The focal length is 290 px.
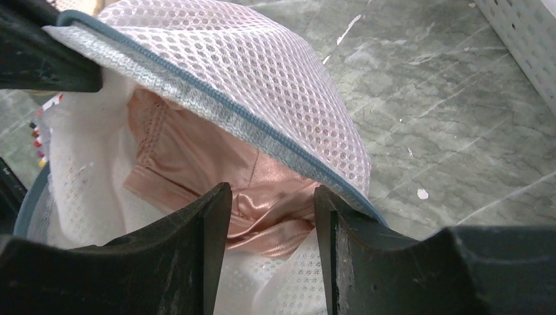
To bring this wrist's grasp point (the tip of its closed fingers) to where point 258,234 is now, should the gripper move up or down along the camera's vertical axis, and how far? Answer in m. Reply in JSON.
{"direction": "down", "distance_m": 0.027}

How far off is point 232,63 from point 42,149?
0.990ft

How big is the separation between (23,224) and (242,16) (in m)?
0.15

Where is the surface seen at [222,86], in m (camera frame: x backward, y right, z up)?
(-0.092, -0.020, 0.022)

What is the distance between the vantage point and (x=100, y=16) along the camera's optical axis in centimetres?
10.2

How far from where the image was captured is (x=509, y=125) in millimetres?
187

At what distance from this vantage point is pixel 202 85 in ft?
0.28

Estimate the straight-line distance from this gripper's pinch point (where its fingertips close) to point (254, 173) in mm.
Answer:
41

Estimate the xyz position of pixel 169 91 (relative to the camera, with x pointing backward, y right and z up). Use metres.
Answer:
(-0.086, -0.034, 0.020)

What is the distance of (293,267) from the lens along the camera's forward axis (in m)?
0.15

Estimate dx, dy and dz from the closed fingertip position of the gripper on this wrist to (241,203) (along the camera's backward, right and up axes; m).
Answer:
(-0.034, -0.021, -0.011)

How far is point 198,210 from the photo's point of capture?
0.337 feet

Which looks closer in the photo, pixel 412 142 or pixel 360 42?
pixel 412 142

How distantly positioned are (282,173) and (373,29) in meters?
0.14

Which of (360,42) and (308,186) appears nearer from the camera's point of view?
(308,186)

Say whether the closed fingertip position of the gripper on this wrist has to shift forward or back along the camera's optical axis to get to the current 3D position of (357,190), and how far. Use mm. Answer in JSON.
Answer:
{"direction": "back", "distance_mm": 40}

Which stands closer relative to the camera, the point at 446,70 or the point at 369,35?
the point at 446,70

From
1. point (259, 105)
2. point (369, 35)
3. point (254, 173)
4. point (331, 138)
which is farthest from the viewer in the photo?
point (369, 35)

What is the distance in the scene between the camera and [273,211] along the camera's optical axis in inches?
6.55

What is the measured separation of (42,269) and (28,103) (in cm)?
38.8

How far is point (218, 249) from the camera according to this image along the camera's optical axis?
118 mm

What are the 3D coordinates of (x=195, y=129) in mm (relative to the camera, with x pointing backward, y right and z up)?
(-184, -57, 17)

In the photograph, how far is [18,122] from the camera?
12.48 inches

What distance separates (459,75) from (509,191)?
0.280 feet

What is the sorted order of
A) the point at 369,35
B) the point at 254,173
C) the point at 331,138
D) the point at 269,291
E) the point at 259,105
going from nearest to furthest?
1. the point at 259,105
2. the point at 331,138
3. the point at 269,291
4. the point at 254,173
5. the point at 369,35

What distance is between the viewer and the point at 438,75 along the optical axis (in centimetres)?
20.5

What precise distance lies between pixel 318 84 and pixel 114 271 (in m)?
0.10
